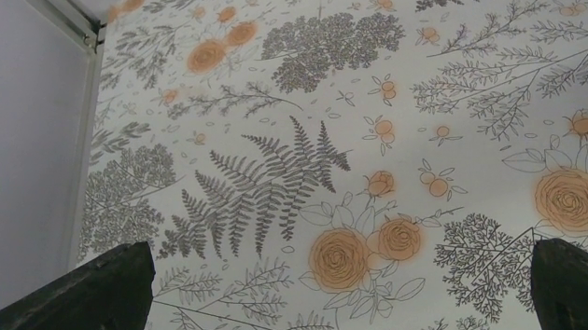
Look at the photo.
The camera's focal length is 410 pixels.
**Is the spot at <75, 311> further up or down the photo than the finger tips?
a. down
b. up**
a.

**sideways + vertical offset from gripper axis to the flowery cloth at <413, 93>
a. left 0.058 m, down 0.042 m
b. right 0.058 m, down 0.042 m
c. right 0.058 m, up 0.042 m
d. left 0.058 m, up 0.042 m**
b.

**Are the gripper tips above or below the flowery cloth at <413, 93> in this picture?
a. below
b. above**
a.

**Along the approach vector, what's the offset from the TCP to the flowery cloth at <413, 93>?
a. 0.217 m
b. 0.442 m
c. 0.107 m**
a.

